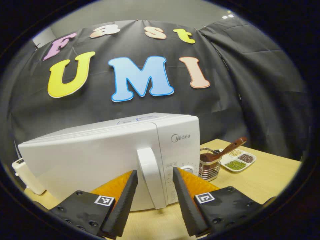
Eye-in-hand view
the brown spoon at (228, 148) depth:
0.24m
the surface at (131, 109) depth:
0.54m
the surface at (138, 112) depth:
0.55m
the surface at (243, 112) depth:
0.75m
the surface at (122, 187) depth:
0.09m
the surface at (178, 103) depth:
0.61m
